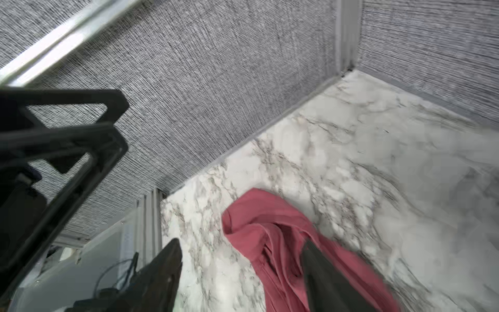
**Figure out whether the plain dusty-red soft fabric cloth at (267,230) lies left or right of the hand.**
Right

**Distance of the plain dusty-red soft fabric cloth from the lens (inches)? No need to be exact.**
12 in

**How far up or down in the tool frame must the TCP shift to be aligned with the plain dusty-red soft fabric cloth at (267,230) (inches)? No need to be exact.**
7 in down

